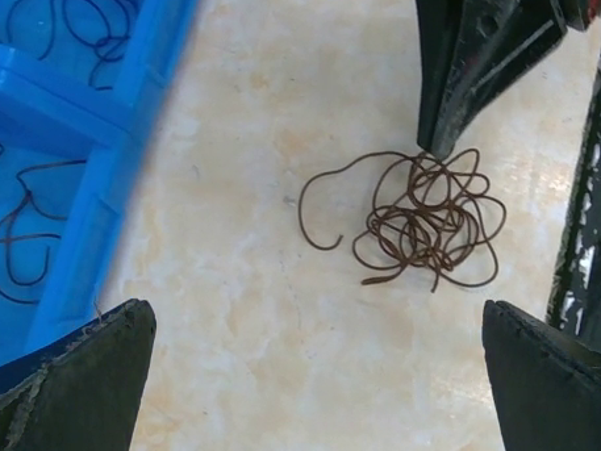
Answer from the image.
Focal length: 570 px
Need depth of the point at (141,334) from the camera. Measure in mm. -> ~138 mm
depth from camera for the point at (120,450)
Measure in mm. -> ~125 mm
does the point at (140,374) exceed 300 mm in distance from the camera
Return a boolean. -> false
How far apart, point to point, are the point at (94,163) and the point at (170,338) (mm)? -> ~114 mm
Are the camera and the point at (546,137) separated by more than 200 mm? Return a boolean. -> true
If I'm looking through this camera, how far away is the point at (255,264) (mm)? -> ~353 mm
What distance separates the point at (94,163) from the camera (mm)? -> ~320 mm
